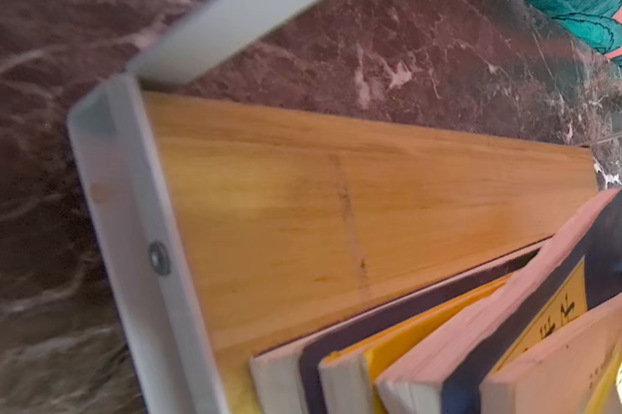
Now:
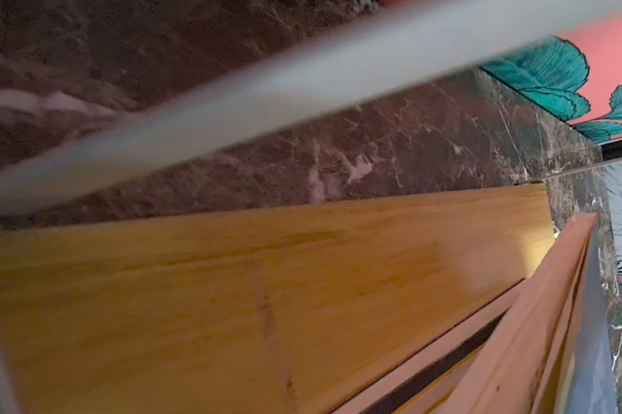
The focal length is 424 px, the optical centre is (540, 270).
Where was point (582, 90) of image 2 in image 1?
[618, 14]
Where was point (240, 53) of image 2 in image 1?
out of view
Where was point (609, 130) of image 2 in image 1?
out of view
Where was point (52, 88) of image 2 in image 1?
out of view
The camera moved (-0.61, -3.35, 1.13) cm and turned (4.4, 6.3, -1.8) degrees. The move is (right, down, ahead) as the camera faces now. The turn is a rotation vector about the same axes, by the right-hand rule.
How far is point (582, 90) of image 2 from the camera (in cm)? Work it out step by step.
Match in image 1: (618, 14)
Lens distortion: small, but non-square pixels can throw off triangulation
Depth ≈ 48.5 cm
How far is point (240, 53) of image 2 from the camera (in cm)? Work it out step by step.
Match in image 1: out of view, so can't triangulate
Depth ≈ 15.4 cm
